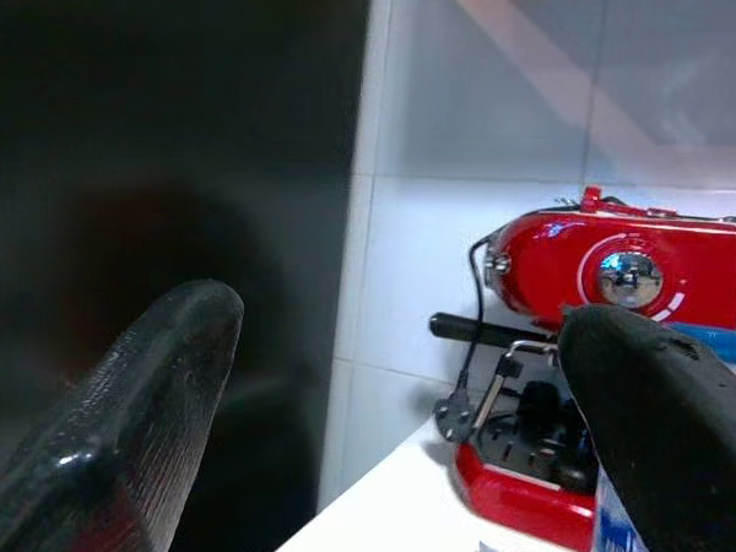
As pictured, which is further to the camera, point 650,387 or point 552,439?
point 552,439

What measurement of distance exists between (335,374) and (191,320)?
0.695 metres

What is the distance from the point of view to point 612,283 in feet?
1.320

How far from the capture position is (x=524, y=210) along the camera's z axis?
0.634m

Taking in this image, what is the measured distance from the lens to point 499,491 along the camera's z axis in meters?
0.423

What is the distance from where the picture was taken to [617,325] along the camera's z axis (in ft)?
0.281

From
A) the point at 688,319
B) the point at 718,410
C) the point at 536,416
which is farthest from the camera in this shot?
the point at 536,416

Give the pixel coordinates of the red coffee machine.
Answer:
(609, 283)

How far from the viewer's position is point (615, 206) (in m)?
0.429

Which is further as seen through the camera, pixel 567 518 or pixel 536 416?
pixel 536 416

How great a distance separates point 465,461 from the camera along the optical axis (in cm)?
46.0

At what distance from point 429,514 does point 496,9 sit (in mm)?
599

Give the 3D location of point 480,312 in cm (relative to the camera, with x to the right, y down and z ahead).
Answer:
(13.8, 4.5, 61.2)

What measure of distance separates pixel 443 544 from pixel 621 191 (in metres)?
0.442

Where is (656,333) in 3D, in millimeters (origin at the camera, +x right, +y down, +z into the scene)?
(47, 9, 80)

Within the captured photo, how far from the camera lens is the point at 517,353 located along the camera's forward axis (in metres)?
0.536

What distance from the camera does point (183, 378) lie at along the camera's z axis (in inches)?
2.83
